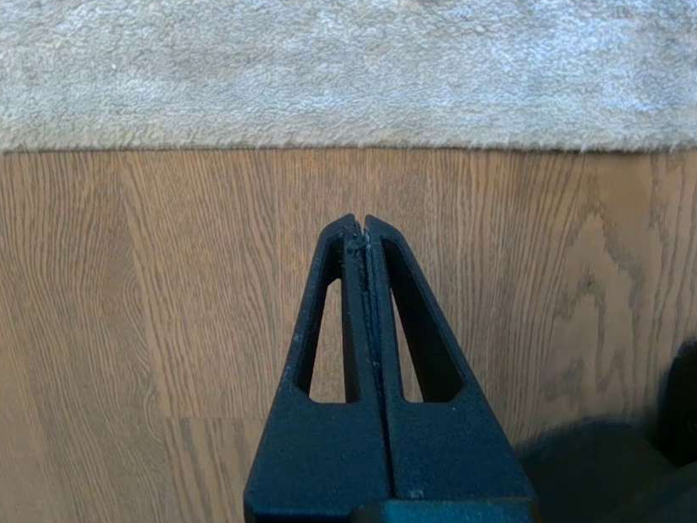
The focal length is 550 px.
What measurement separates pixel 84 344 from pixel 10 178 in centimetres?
17.5

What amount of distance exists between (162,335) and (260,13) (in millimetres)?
310

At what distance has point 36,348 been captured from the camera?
1.739 feet

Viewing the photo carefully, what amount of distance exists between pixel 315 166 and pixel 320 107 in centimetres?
5.1

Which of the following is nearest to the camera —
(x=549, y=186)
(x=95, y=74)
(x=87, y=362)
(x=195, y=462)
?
(x=95, y=74)

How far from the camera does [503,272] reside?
0.50 m

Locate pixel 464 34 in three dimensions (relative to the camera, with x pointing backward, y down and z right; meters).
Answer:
(-0.410, -0.168, 0.085)

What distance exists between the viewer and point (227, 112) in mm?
428

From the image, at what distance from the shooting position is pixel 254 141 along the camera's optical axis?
44.1 cm

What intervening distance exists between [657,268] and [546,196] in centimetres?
12.8

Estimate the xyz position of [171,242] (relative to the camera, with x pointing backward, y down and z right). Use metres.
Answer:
(-0.485, -0.016, -0.162)

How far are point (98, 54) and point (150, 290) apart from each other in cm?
21.2

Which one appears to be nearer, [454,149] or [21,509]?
[454,149]

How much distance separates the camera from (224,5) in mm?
398

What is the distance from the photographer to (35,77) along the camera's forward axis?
0.41 m

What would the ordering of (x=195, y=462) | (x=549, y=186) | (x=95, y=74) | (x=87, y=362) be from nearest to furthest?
(x=95, y=74) < (x=549, y=186) < (x=87, y=362) < (x=195, y=462)

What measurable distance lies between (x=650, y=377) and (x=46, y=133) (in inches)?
23.72

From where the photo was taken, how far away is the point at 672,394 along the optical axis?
540mm

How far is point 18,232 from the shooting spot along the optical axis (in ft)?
1.57

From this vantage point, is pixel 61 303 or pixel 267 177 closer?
pixel 267 177

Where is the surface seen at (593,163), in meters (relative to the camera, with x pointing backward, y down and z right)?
(-0.466, -0.081, 0.203)

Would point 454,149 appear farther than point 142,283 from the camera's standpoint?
No

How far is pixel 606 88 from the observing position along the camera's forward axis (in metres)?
0.41
